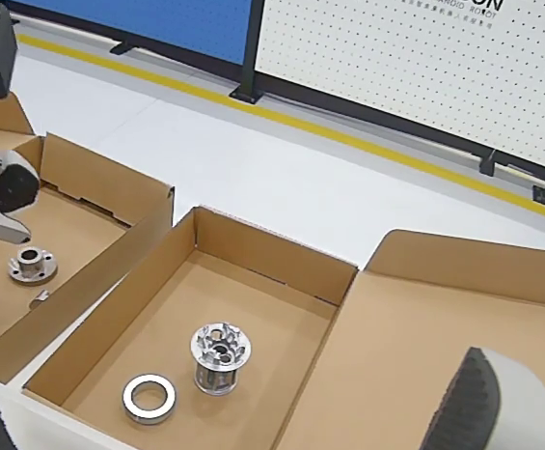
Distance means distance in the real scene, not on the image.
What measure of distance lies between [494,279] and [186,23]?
1842 millimetres

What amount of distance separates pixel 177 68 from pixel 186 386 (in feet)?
6.24

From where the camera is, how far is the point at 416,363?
0.40m

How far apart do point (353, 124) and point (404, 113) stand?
19.8 cm

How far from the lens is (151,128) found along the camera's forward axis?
170.0 cm

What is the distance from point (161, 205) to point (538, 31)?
152.4cm

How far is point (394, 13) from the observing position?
5.745 feet

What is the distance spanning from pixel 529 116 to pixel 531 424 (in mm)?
1890

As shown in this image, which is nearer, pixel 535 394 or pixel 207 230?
pixel 535 394

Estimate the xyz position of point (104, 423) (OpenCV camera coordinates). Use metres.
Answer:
(-0.159, 0.185, 0.397)

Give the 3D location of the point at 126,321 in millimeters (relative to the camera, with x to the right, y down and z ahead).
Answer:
(-159, 107, 484)

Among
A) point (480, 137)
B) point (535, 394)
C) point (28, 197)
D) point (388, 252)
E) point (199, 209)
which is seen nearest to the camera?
point (535, 394)

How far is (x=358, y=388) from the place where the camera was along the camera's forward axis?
38.3 centimetres

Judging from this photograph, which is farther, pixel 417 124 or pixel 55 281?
pixel 417 124

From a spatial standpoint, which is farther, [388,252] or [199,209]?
[199,209]

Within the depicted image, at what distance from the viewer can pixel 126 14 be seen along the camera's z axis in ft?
6.83

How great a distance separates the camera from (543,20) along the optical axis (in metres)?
1.60

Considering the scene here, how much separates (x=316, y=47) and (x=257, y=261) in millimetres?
1491

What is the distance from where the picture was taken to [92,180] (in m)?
0.62

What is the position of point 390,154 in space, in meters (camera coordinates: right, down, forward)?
(0.419, -0.234, 1.832)

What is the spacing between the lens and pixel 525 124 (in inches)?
69.20

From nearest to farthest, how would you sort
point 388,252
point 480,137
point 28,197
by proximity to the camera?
point 28,197, point 388,252, point 480,137

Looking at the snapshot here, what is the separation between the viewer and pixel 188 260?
588mm
